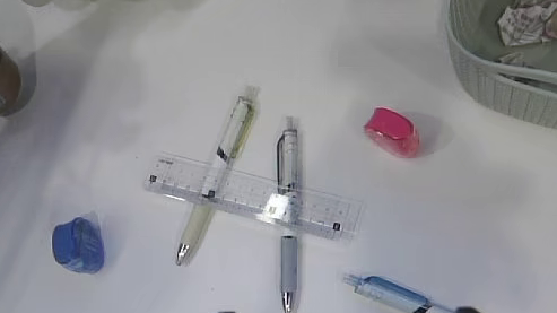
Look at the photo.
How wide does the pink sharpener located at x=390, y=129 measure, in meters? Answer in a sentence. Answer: The physical width of the pink sharpener located at x=390, y=129 comes out to 0.038 meters.
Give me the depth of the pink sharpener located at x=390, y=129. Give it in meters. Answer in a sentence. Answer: The pink sharpener located at x=390, y=129 sits 0.378 meters from the camera.
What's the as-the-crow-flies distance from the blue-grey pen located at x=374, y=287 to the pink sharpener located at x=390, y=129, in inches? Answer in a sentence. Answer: distance from the blue-grey pen located at x=374, y=287 to the pink sharpener located at x=390, y=129 is roughly 4.3 inches
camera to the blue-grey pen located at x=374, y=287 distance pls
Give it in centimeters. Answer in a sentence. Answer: The blue-grey pen located at x=374, y=287 appears at a camera distance of 38.0 centimeters.
